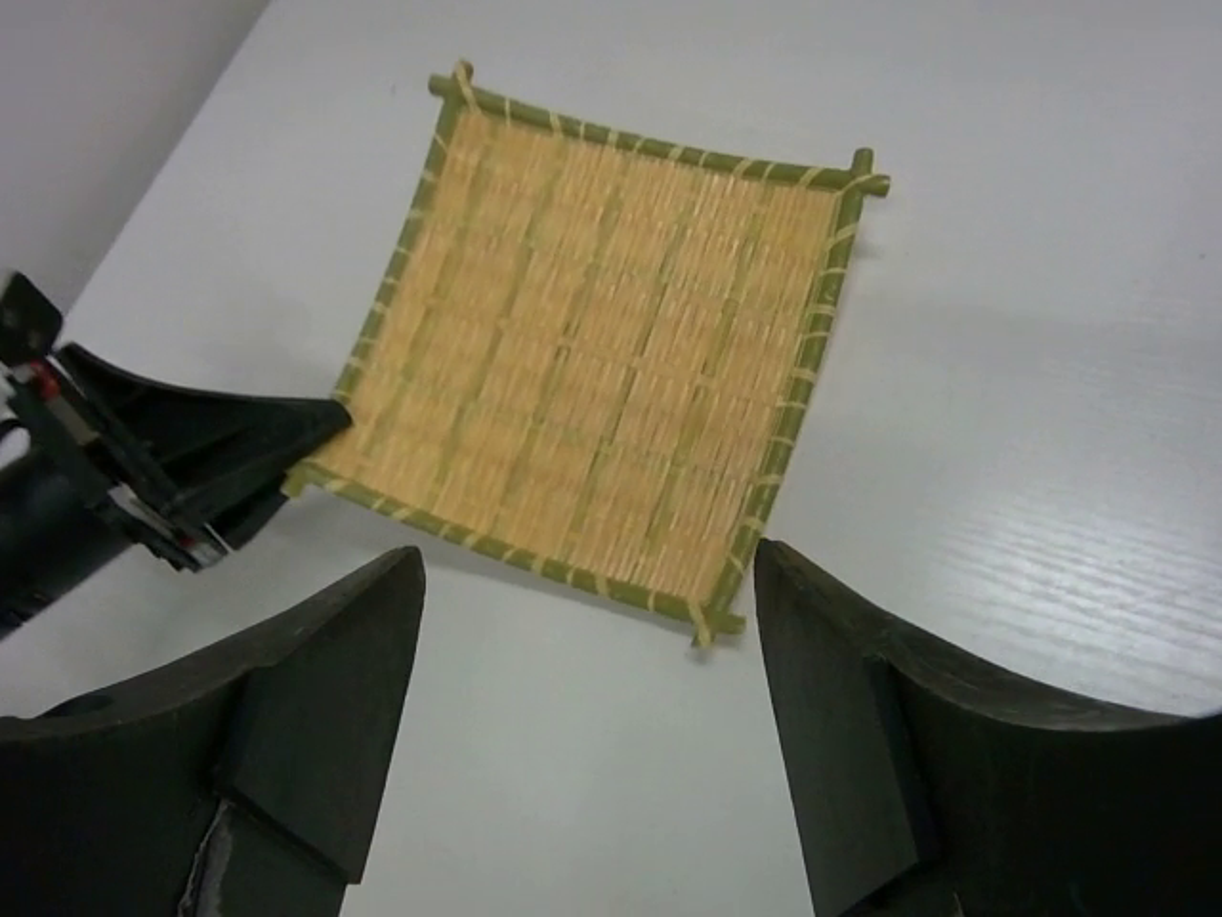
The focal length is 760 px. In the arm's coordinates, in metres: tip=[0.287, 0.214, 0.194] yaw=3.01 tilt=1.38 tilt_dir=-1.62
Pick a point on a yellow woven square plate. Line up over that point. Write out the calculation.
Yellow woven square plate: at (575, 386)
Going straight down, the gripper lands at: (776, 706)
Error right in the picture ~ -0.072 m
Error up in the picture ~ 0.146 m
Picture right, in the arm's axes = (cos(yaw), sin(yaw)) = (cos(3.01), sin(3.01)) = (-0.991, 0.131)
Picture up, in the arm's axes = (-sin(yaw), cos(yaw)) = (-0.131, -0.991)
Move = error right * picture right + error up * picture up = -0.072 * (-0.991, 0.131) + 0.146 * (-0.131, -0.991) = (0.052, -0.154) m
Target = tip + move = (0.287, 0.214) + (0.052, -0.154) = (0.339, 0.060) m
Distance to move = sqrt(0.052**2 + (-0.154)**2) = 0.163 m
Already lined up (within 0.02 m)? 0.163 >= 0.02, so no
